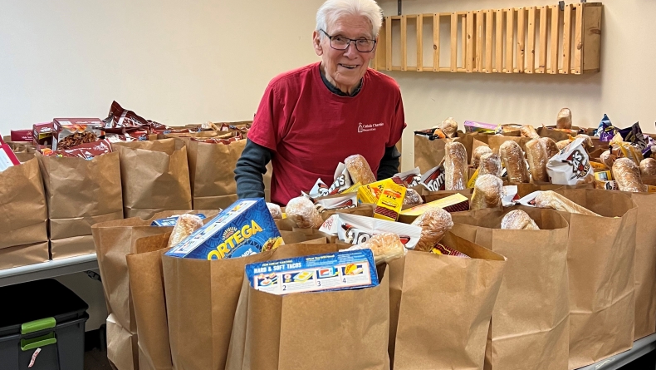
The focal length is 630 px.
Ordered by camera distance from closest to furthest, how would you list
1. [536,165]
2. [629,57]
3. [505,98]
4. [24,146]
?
[536,165]
[24,146]
[629,57]
[505,98]

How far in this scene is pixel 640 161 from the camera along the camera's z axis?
78.3 inches

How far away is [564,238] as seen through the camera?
1.20 m

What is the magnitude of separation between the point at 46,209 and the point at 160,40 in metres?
2.09

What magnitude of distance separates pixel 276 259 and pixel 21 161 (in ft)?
5.66

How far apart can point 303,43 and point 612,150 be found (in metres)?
3.03

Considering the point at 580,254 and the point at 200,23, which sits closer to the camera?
the point at 580,254

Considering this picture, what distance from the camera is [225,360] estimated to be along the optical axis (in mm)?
1081

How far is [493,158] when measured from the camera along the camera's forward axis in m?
1.80

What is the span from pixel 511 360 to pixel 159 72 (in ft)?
11.3

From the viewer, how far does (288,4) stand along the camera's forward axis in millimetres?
4644

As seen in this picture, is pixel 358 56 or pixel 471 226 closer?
pixel 471 226

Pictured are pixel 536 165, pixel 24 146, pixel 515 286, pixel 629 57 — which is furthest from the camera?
pixel 629 57

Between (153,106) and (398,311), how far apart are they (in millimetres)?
3380

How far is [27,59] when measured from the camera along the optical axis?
3593 millimetres

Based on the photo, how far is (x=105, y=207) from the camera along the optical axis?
238cm

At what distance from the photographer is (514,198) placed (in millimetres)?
1722

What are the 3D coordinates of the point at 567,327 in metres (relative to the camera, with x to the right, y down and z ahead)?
(0.49, 0.29, 1.29)

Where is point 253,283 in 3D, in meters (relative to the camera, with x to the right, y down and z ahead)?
(-0.11, 0.15, 0.96)

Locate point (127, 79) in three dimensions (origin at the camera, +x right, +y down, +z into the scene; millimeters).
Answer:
(-1269, -667, 3977)

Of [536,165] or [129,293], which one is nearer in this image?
[129,293]

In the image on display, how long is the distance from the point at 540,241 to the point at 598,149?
1229 mm

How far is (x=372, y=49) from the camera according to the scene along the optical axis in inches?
81.3
